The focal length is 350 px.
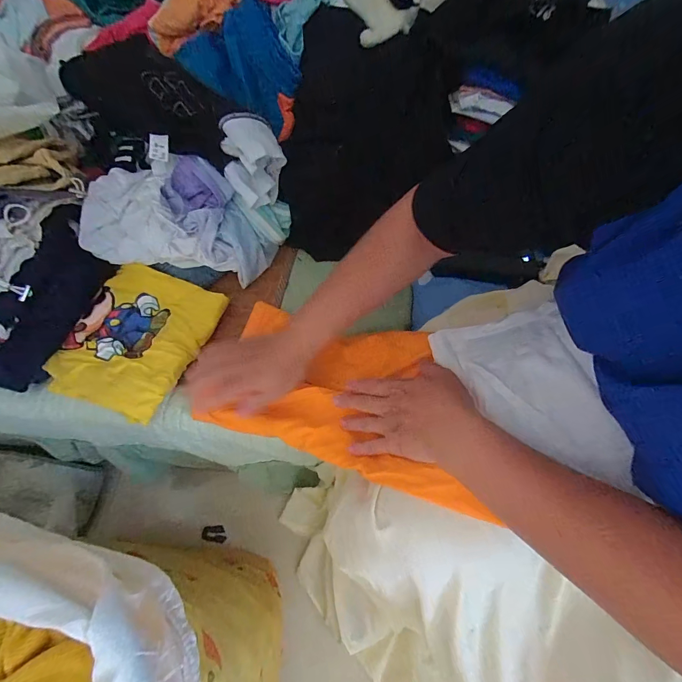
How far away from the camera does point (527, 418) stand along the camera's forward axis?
1.055 ft

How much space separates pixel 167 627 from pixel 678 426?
1.417 feet

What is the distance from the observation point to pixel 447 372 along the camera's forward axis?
14.03 inches

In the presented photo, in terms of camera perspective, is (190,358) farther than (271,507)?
No

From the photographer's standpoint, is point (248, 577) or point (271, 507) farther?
point (271, 507)

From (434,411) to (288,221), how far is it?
0.396 metres

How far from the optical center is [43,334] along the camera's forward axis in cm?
49.0

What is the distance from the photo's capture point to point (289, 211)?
0.562 metres

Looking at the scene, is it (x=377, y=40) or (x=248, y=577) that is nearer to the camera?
(x=377, y=40)

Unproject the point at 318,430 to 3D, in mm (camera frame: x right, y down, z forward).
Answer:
(-27, 107, 420)

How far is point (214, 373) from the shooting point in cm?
42.1

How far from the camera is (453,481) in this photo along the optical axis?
30.8 centimetres

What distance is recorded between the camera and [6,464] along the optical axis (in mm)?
683

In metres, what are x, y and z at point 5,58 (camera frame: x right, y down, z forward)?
(-0.382, -0.322, 0.402)

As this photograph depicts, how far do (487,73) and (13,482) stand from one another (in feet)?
3.745

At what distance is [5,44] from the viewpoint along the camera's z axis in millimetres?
411

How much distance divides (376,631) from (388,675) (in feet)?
0.243

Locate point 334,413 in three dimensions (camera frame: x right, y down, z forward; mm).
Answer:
(-9, 88, 426)

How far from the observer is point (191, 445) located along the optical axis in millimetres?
533

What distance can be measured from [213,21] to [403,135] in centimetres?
35.6

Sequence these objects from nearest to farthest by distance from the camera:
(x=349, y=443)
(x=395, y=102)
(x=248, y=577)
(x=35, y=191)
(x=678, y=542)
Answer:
1. (x=678, y=542)
2. (x=349, y=443)
3. (x=35, y=191)
4. (x=395, y=102)
5. (x=248, y=577)

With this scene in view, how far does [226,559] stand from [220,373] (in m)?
0.483

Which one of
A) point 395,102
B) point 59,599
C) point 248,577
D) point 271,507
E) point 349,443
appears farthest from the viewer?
point 271,507
